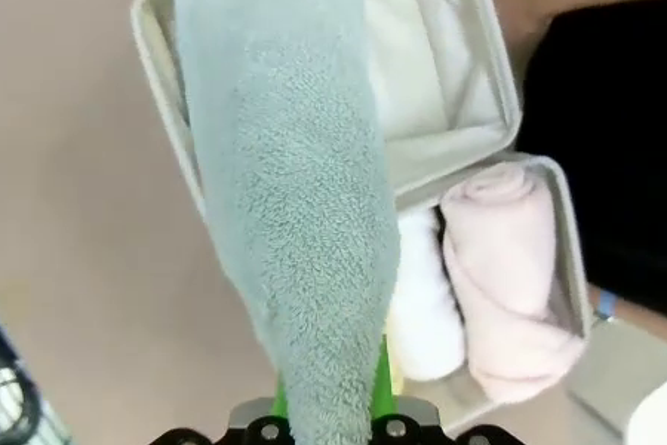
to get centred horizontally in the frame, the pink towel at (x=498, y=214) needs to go left.
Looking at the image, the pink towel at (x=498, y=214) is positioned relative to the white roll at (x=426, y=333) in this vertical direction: up.
